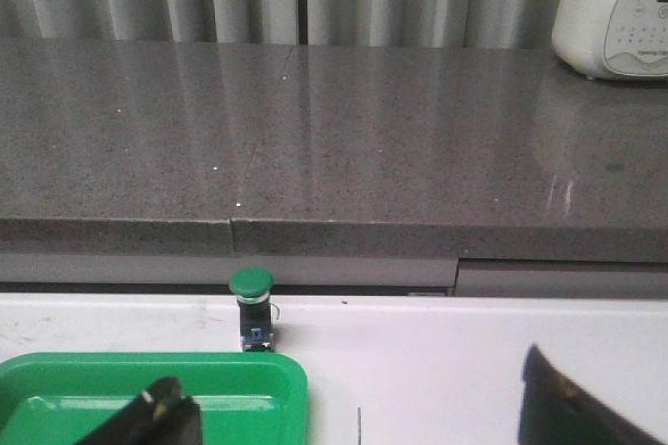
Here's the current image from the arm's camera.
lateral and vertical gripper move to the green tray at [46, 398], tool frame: Left 254 mm, then down 202 mm
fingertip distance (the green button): 384 mm
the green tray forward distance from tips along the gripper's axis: 300 mm
